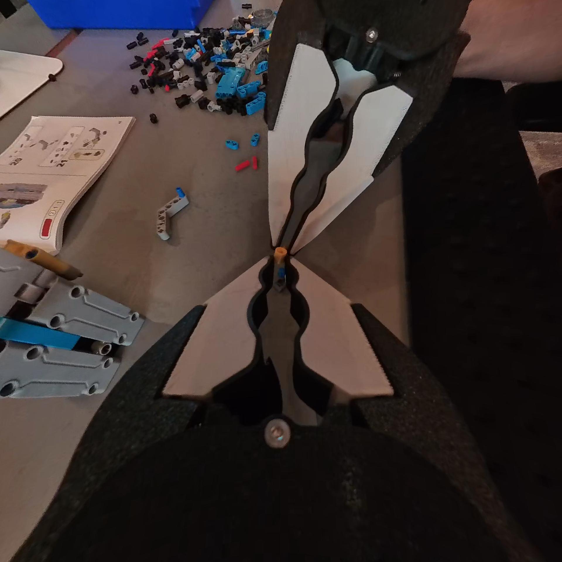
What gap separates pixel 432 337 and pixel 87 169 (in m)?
0.343

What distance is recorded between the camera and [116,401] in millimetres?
61

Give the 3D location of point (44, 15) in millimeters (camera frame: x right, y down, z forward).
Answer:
(-383, -429, 381)

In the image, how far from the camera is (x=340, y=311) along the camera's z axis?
0.091 m

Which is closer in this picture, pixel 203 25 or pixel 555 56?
pixel 555 56

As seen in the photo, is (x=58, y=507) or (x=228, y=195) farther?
(x=228, y=195)

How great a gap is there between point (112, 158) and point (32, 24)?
432 millimetres

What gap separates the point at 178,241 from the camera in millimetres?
206

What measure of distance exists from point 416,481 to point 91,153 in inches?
14.14

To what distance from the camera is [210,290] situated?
0.186m

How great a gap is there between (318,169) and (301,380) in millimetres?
217

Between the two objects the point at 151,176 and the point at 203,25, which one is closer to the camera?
the point at 151,176

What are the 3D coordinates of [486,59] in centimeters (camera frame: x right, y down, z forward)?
(19.3, -20.8, 22.1)

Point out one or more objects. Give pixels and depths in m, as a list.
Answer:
- open instruction booklet [61,170]: 0.242 m
- orange pin [280,255]: 0.147 m
- grey bent beam [162,216]: 0.207 m
- grey-blue model [67,349]: 0.125 m
- blue bin [121,12]: 0.363 m

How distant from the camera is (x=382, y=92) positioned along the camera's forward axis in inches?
4.74

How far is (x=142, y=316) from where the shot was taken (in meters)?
0.178

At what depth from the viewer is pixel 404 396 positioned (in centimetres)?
6.3

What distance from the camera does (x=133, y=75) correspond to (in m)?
0.326
